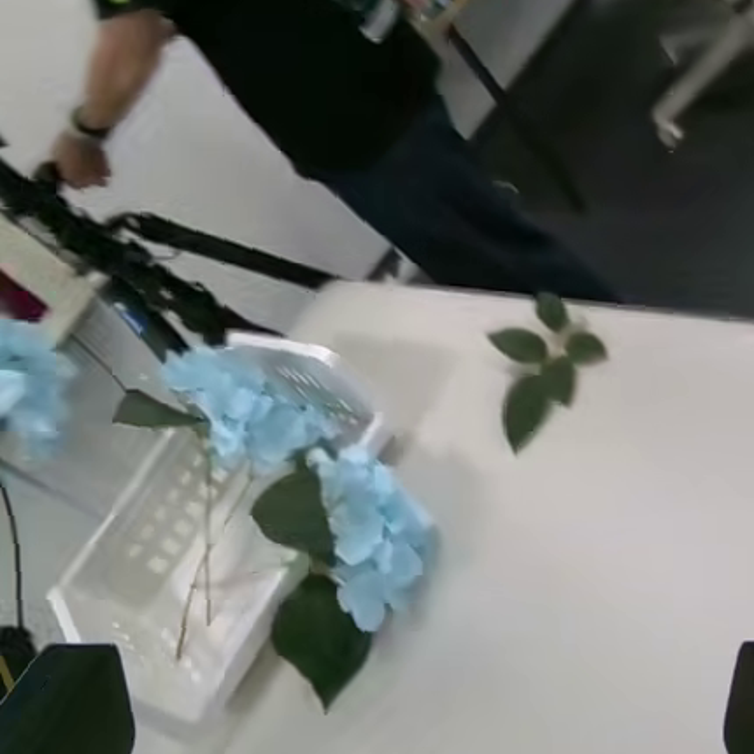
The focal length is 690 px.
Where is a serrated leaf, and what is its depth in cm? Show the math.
Position in the image: (314, 632)
Endpoints: (288, 598), (354, 676)
Size in pixels = √((354 − 288)² + (676 − 598)²) = 102 px
Actual size ≈ 8.3 cm
Depth = focal length × actual size / size in pixels = 690 × 8.3 / 102 = 56.1 cm
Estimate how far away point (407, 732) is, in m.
0.50
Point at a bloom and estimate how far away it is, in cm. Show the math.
Position in the image: (381, 542)
Endpoints: (361, 448), (396, 609)
Size in pixels = √((396 − 361)² + (609 − 448)²) = 165 px
Actual size ≈ 13.6 cm
Depth = focal length × actual size / size in pixels = 690 × 13.6 / 165 = 56.9 cm
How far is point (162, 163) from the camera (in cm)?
217.7
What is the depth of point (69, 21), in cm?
190.5
